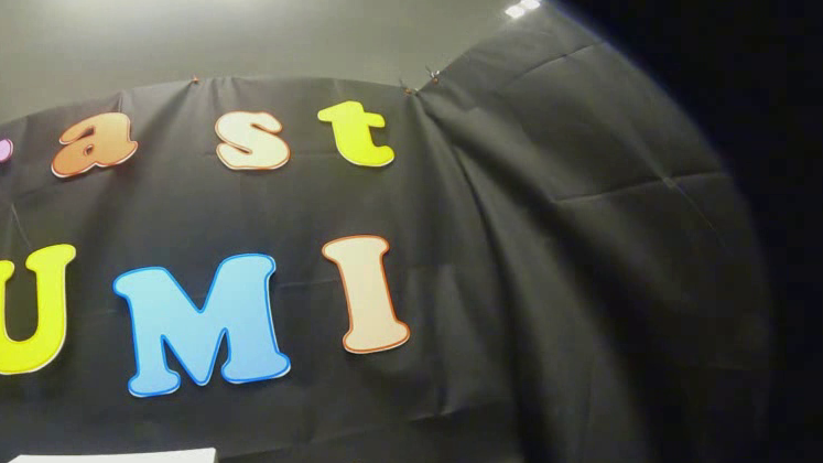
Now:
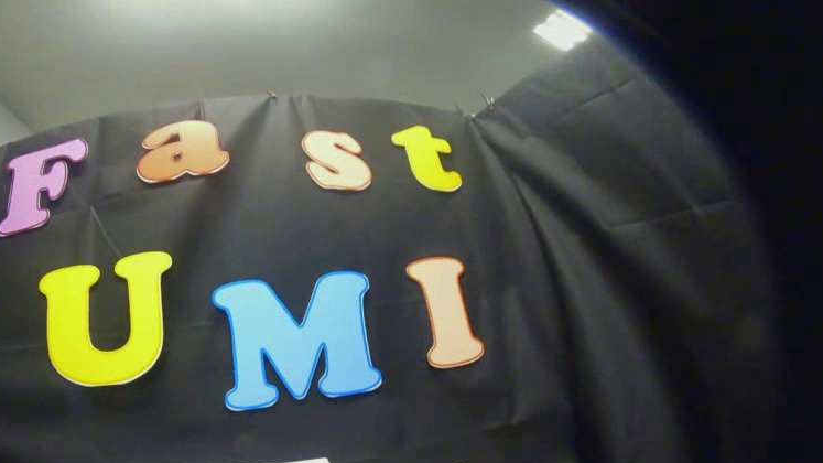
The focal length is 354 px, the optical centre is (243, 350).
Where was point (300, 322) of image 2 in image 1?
[200, 307]
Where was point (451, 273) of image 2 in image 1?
[373, 253]
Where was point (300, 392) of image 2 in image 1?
[202, 379]
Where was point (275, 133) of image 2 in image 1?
[191, 118]
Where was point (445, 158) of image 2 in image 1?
[377, 132]
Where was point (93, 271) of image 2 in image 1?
[8, 266]
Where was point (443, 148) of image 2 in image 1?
[376, 122]
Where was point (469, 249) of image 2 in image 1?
[398, 227]
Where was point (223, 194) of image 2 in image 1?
[131, 183]
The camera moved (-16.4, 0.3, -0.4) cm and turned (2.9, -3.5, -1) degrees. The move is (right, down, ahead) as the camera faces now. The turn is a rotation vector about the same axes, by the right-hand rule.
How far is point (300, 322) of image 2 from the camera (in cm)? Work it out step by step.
Match in image 1: (200, 307)
Lens distortion: small
With the camera's turn undone = (200, 307) rotated by (-2.9, 3.5, 1) degrees = (223, 325)
Disparity in x = 223 - 300 = -77 px
Pixels from centre = 223 - 243 = -20 px
Depth = (focal length × move right - pixels from centre × move ahead) / disparity = (354 × (-16.4) - (-20) × (-0.4)) / (-77) = (-5805.6 - 8) / (-77) = -5813.6 / (-77) = 75.5 cm
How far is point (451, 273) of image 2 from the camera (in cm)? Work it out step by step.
Match in image 1: (373, 253)
Lens distortion: too large to triangulate
Estimated depth ≈ 75.1 cm
